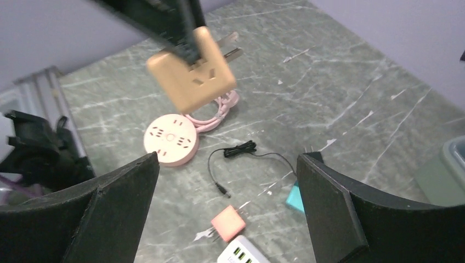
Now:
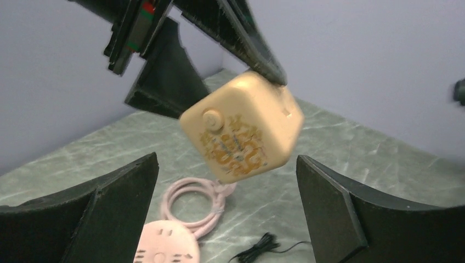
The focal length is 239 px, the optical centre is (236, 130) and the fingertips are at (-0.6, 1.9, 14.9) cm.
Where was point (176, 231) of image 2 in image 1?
[185, 124]
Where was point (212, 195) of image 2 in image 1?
[219, 105]
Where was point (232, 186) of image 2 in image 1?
[234, 101]
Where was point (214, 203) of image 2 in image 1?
[219, 110]
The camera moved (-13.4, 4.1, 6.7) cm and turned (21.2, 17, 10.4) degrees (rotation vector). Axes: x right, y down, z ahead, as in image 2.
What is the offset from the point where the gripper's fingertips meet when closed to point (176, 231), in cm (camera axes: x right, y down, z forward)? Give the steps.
Same point in image 1: (185, 124)
Lens distortion: small
Corrected for the turn = (185, 124) rotated by (-21.2, -17, -10.4) degrees = (104, 240)
Parallax in x = 104 - 176 = -72 px
Pixels from centre = 104 - 236 = -132 px
Depth = (focal length * move right - pixels from centre * move ahead) / parallax = (239 * (-13.4) - (-132) * 6.7) / (-72) = (-3202.6 - (-884.4)) / (-72) = -2318.2 / (-72) = 32.2 cm
Right of the camera = (x - centre x) * depth / focal length = (176 - 236) * 32.2 / 239 = -8.1 cm
Down from the camera = (y - centre y) * depth / focal length = (231 - 130) * 32.2 / 239 = 13.6 cm
From the fingertips = (right, down, depth) - fingertips = (-8.1, 13.6, 32.2) - (-0.6, 1.9, 14.9) = (-7.5, 11.7, 17.3) cm
Would the fingertips close on that exact spot? no
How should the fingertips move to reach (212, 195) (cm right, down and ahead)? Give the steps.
Same point in image 1: (219, 105)
Lens distortion: small
Corrected for the turn = (219, 105) rotated by (-21.2, -17, -10.4) degrees = (145, 208)
Parallax in x = 145 - 212 = -67 px
Pixels from centre = 145 - 236 = -91 px
Depth = (focal length * move right - pixels from centre * move ahead) / parallax = (239 * (-13.4) - (-91) * 6.7) / (-67) = (-3202.6 - (-609.7)) / (-67) = -2592.9 / (-67) = 38.7 cm
Right of the camera: about -4.0 cm
Down from the camera: about 10.7 cm
From the fingertips = (right, down, depth) - fingertips = (-4.0, 10.7, 38.7) - (-0.6, 1.9, 14.9) = (-3.4, 8.8, 23.8) cm
Would the fingertips close on that exact spot? no
